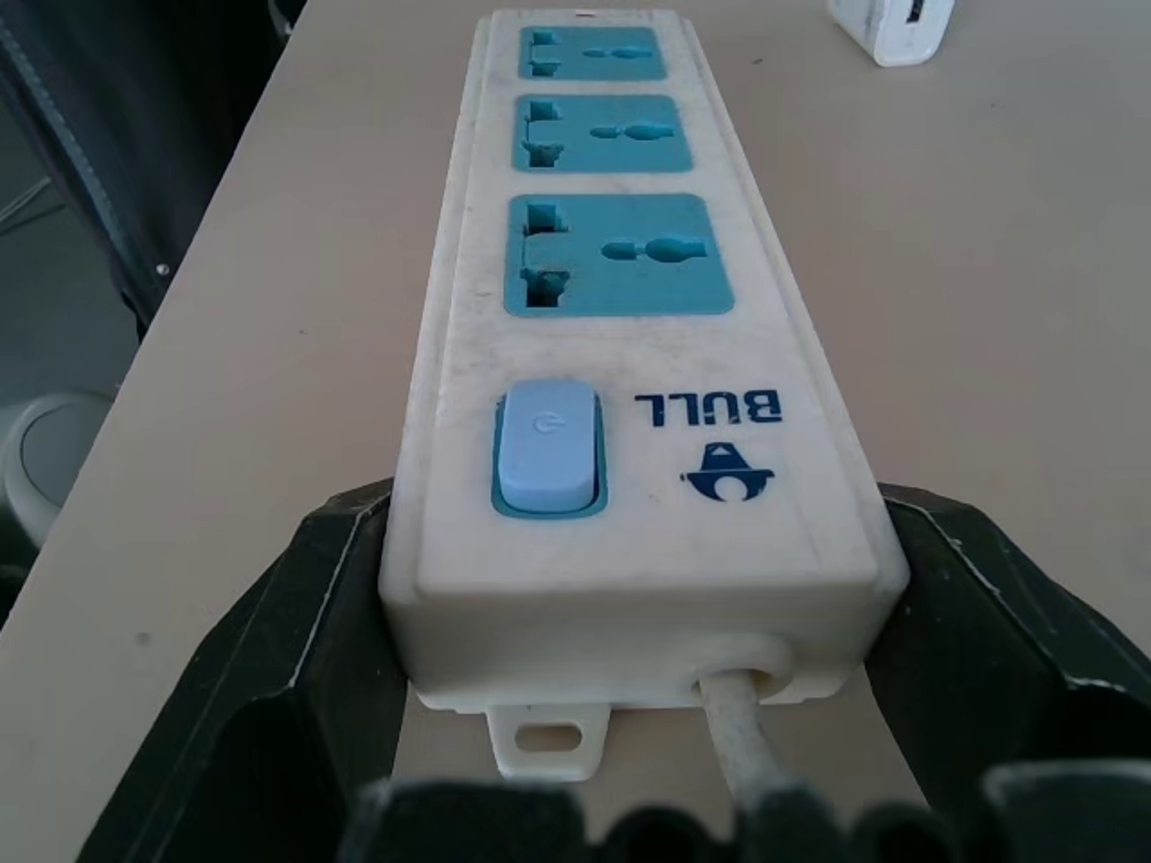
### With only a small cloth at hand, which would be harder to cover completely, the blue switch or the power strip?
the power strip

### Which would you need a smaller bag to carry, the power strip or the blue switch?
the blue switch

